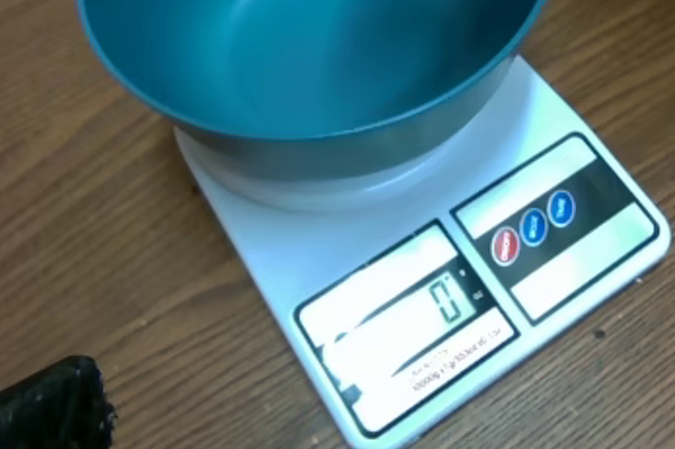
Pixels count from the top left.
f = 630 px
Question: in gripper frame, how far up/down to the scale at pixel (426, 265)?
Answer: 7.0 centimeters down

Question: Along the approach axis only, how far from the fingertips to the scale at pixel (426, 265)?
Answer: approximately 13.6 centimeters

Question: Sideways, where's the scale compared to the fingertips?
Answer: 0.4 centimeters right

